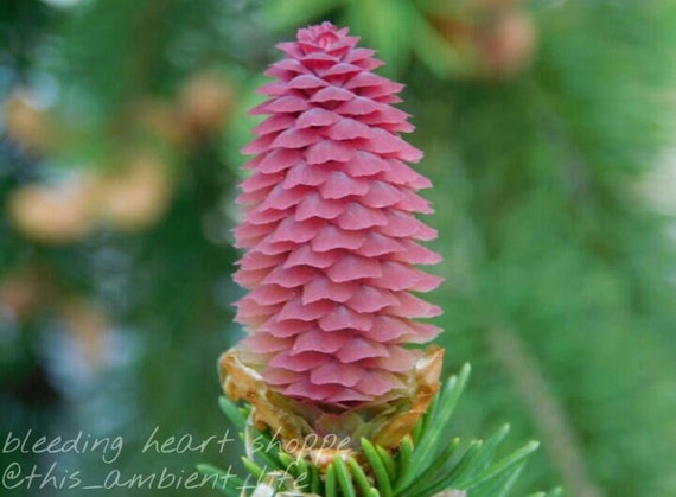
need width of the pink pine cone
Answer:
1.9 cm
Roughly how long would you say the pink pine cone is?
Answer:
3.6 cm
